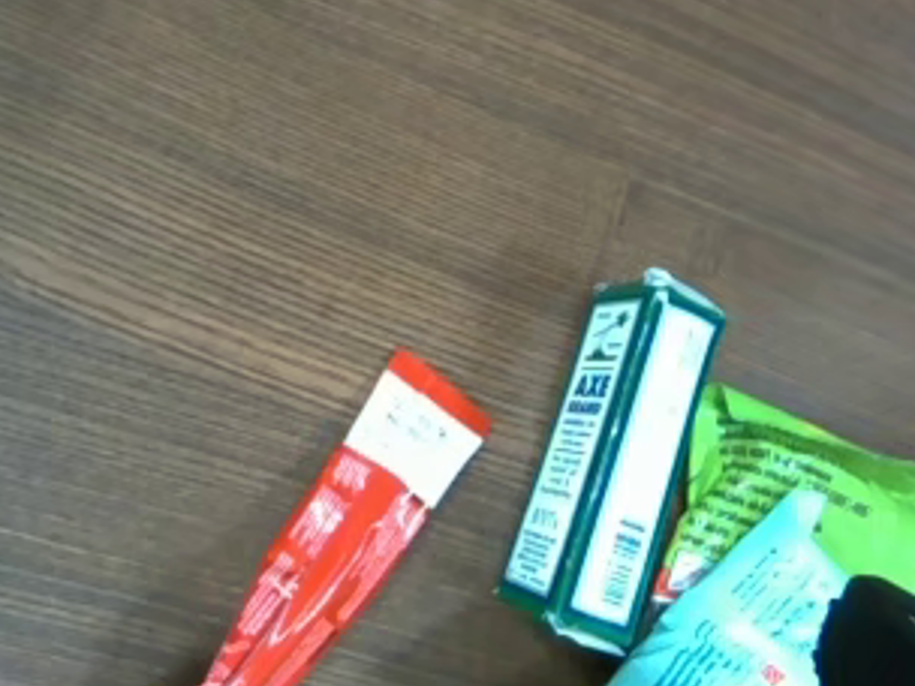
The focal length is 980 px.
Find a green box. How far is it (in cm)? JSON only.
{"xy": [591, 543], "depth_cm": 24.9}
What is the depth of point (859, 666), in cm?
8.9
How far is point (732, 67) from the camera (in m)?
0.319
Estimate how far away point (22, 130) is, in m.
0.257
